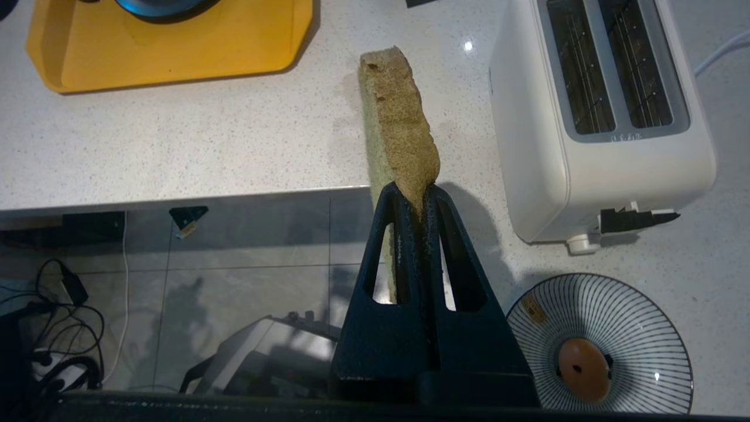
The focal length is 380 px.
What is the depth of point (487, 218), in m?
0.443
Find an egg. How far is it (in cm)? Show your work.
Location: (584, 362)
Endpoints: (564, 383), (604, 358)
Size in pixels = √((604 − 564)² + (383 − 358)²) = 47 px
Real size ≈ 4.4 cm
Distance = focal length × real size / size in pixels = 380 × 4.4 / 47 = 35.6 cm
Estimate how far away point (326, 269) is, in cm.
129.1
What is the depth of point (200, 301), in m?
1.306
